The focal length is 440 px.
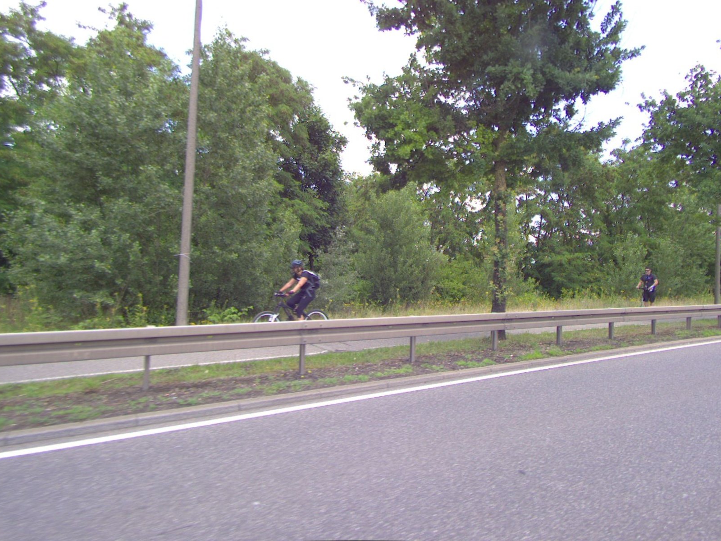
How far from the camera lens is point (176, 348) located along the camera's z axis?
5086mm

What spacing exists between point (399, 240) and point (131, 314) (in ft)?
34.3

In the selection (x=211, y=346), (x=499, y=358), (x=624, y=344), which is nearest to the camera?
(x=211, y=346)

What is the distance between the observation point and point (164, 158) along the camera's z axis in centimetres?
1082

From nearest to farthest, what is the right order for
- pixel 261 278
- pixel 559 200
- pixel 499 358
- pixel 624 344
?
pixel 499 358 < pixel 624 344 < pixel 261 278 < pixel 559 200

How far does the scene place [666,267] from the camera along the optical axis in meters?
25.3

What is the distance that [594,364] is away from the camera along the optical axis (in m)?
7.53

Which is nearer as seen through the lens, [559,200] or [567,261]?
[567,261]

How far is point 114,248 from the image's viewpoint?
9958 millimetres

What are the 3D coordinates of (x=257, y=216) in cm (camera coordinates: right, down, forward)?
(-292, -149, 1261)

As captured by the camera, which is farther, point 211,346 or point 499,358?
point 499,358

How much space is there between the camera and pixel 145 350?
4.83 meters

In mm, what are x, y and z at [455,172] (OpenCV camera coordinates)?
(2221, -2188, 10399)

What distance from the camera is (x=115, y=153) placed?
11784 millimetres

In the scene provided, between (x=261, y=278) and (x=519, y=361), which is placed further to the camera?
(x=261, y=278)

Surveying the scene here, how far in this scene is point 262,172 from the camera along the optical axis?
12.3 m

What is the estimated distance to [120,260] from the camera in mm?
10640

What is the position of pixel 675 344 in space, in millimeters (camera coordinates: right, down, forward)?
(6981, 1578, 9843)

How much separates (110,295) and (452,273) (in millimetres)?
15675

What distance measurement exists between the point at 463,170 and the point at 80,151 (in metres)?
8.64

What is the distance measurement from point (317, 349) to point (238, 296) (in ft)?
17.6

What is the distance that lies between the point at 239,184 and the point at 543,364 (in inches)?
338

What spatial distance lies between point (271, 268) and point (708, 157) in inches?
634
